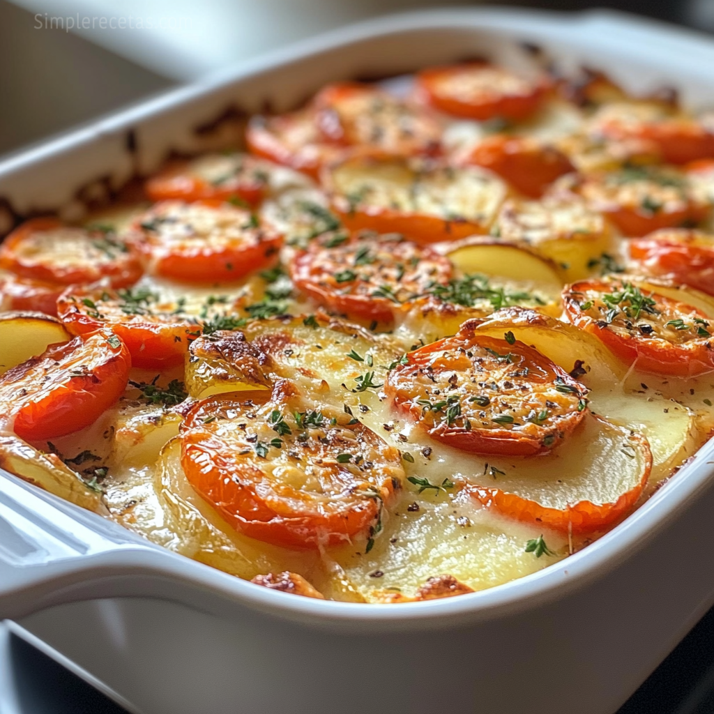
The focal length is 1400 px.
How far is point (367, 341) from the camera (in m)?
0.419
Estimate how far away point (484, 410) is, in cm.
37.9
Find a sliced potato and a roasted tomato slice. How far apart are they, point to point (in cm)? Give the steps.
Sliced potato: at (446, 549), depth ≈ 35.6 cm
Roasted tomato slice: at (288, 469), depth ≈ 35.9 cm
Gap in the image plane ≈ 4.5 cm
Depth gap = 35.9 - 35.6 = 0.3 cm
Total distance = √(gap in the image plane² + depth gap²) = √(4.5² + 0.3²) = 4.5 cm
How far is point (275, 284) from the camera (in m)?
0.468
